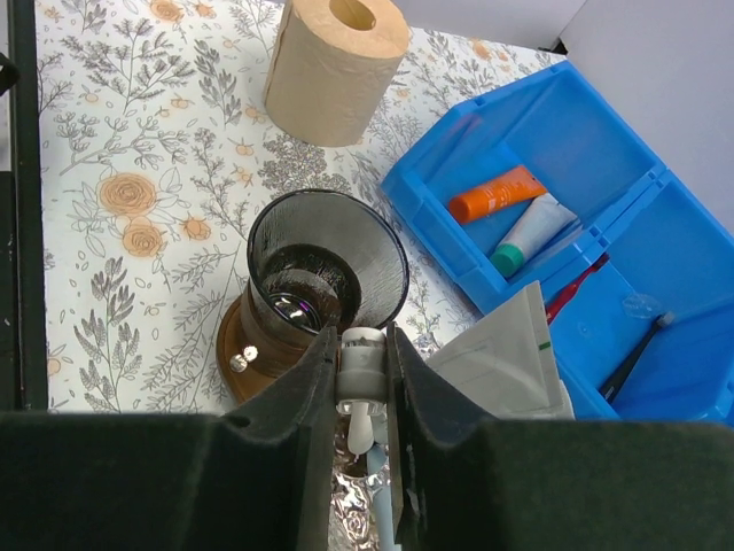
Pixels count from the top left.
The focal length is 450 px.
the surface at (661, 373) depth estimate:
16 in
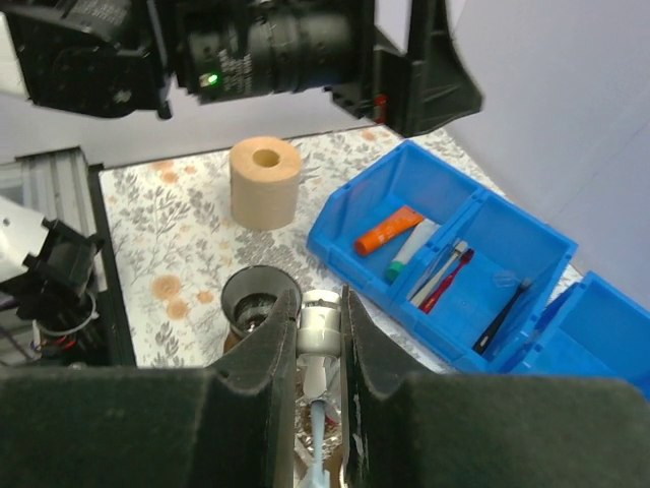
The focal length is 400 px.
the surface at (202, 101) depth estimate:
10 in
